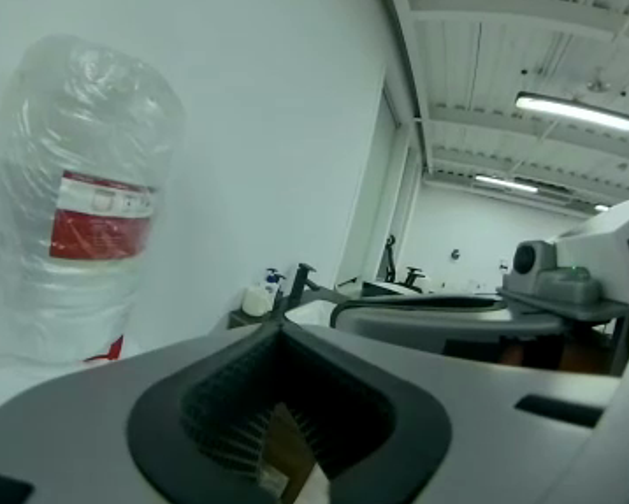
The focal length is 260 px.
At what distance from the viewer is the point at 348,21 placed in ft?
3.50

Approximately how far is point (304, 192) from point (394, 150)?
2.66 m

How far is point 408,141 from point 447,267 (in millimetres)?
3483

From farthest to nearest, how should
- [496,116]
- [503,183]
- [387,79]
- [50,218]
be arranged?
[503,183], [496,116], [387,79], [50,218]

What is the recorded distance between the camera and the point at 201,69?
0.51 metres

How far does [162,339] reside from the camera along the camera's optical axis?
0.69m

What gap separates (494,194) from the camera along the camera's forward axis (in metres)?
5.26

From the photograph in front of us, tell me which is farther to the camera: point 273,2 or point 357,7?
point 357,7

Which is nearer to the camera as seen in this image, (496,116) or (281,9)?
(281,9)

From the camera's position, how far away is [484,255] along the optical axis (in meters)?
5.49

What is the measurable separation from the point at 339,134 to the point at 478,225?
5.42m

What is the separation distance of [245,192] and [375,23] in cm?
158.0

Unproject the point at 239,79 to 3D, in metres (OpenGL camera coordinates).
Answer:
(-0.206, 0.488, -0.632)

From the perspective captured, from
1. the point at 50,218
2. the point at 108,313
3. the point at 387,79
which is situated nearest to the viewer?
the point at 50,218

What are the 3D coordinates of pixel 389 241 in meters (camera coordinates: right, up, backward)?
(1.098, 0.139, -3.897)

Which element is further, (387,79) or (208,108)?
(387,79)

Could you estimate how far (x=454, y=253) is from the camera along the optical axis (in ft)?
18.62

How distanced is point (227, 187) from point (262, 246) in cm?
32.1

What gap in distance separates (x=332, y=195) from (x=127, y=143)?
127.5cm

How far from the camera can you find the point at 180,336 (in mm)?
755

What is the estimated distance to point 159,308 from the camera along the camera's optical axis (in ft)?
2.13

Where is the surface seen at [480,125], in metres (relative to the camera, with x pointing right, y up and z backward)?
(2.145, 1.496, -2.870)

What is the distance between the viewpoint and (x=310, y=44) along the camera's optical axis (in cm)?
85.9
